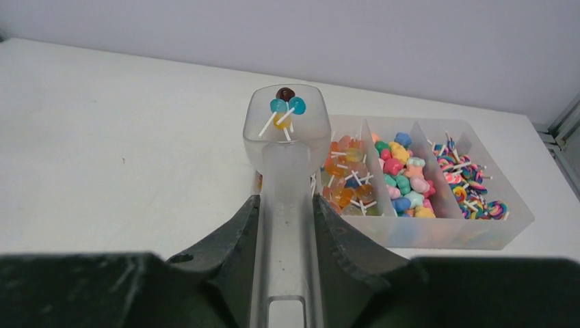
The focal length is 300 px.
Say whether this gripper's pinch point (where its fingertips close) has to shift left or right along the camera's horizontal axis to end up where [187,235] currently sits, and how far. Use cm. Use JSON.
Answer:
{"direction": "left", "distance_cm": 11.4}

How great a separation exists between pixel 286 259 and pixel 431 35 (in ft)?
1.547

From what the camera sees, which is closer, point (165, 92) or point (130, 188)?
point (130, 188)

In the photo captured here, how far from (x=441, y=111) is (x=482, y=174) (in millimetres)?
187

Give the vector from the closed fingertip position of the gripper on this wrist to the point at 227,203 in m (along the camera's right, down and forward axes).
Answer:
(-0.076, 0.028, 0.211)

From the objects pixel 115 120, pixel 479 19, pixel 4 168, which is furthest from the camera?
pixel 115 120

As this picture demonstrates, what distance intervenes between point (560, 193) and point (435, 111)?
0.209m

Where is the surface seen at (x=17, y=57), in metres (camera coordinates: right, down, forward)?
(-0.568, -0.226, 0.608)

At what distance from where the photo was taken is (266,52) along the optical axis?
21.41 inches

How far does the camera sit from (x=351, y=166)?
0.370 meters

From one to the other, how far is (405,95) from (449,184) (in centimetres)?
25.7

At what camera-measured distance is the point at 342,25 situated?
0.478m

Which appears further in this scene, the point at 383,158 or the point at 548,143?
the point at 548,143

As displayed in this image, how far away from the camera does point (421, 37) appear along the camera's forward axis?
46.1cm

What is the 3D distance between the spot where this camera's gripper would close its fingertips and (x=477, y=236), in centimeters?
26.1

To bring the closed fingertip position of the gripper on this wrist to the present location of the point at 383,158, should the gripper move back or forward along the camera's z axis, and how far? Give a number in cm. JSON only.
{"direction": "forward", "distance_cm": 22.9}

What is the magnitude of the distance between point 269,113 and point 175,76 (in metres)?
0.458

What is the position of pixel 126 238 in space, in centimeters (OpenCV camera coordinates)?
(-18.0, 7.9, 32.1)

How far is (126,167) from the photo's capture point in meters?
0.395

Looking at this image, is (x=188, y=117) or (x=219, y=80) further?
(x=219, y=80)

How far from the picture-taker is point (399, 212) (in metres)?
0.330

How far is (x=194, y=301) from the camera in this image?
4.9cm

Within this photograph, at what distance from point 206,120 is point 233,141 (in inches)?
2.77

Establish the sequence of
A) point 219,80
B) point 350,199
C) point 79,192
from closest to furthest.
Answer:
point 350,199
point 79,192
point 219,80

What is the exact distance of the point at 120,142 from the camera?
16.99 inches

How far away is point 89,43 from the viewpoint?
62.5 cm

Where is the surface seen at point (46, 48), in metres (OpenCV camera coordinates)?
(-0.537, -0.260, 0.641)
